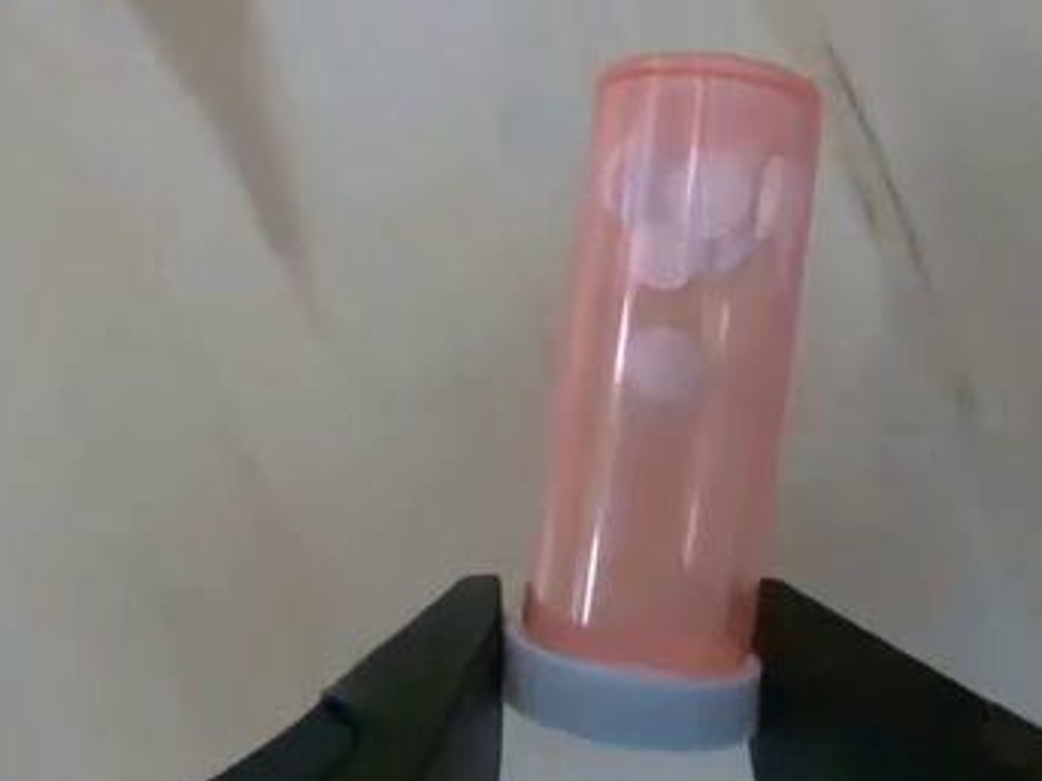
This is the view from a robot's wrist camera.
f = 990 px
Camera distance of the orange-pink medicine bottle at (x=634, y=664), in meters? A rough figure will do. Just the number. 0.09
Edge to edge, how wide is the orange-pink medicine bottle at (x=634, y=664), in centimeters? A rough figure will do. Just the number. 2
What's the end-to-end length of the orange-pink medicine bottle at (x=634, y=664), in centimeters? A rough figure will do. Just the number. 7
